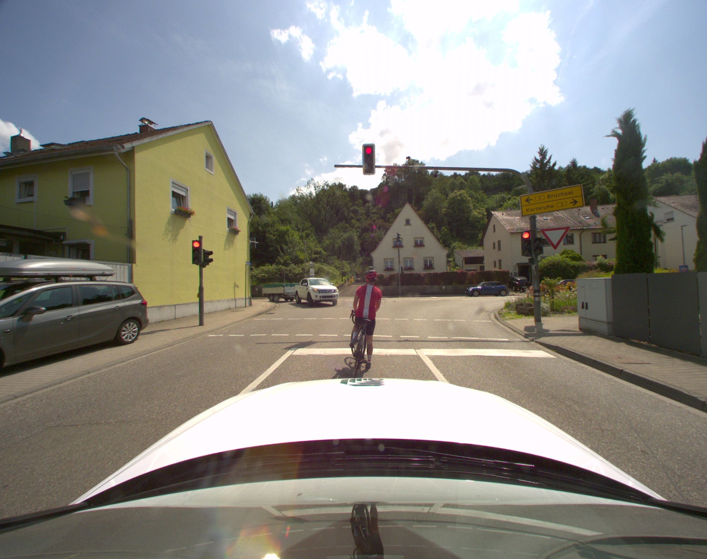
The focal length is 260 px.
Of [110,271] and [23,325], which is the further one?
[110,271]

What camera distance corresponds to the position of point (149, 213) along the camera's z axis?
1003 cm

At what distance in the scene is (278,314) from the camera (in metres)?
12.6

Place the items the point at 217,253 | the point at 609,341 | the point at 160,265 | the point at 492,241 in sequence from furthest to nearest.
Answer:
1. the point at 492,241
2. the point at 217,253
3. the point at 160,265
4. the point at 609,341

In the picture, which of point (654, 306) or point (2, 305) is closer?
point (2, 305)

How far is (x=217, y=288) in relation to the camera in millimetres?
14013

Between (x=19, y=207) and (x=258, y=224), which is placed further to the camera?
(x=258, y=224)

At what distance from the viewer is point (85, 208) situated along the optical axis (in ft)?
32.4

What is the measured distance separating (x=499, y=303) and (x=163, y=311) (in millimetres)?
17252

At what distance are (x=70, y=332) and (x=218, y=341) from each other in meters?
2.83

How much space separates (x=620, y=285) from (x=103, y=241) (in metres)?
15.8

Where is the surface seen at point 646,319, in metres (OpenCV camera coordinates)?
(5.88, 0.83, 5.40)

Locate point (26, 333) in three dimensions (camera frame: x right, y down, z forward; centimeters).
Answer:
(-593, 98, 472)

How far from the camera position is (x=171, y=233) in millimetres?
11040

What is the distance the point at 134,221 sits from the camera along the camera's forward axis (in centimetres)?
942

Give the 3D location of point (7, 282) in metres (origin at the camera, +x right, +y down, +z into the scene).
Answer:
(-7.42, 0.09, 5.59)

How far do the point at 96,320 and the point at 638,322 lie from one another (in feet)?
38.9

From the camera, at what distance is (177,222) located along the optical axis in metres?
11.4

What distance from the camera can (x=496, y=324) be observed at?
29.0 ft

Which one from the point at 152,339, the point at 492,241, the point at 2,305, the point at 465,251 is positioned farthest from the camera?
the point at 465,251

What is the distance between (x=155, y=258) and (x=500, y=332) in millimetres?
12406

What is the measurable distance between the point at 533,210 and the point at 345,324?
297 inches

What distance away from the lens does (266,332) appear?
818 centimetres
